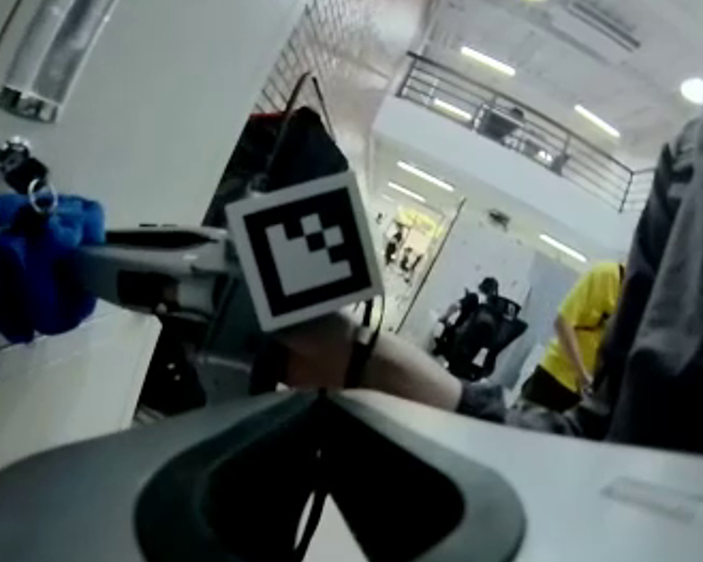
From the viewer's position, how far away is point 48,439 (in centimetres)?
24.1

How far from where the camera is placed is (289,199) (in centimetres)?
14.0

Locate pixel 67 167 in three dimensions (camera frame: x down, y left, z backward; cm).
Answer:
(-7.0, 18.2, -15.3)

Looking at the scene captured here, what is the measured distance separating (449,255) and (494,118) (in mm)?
1919

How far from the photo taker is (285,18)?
11.85 inches

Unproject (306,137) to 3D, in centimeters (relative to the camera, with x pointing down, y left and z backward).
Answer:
(-49.8, 15.0, -104.2)

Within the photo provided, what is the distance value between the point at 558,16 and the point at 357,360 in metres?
5.057

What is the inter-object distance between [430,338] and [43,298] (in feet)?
11.499

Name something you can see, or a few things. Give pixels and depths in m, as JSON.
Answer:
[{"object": "cloth", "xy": [33, 263], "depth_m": 0.128}]

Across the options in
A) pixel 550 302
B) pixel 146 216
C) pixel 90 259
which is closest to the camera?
pixel 90 259

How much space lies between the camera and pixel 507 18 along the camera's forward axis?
10.531 ft

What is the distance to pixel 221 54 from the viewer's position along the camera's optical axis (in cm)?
24.0

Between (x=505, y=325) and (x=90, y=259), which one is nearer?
(x=90, y=259)

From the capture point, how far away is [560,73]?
11.616 feet

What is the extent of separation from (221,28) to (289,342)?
272 mm

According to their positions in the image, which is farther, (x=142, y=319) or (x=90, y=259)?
(x=142, y=319)

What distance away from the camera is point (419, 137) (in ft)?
11.833

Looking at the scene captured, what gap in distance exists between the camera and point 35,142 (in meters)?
0.121
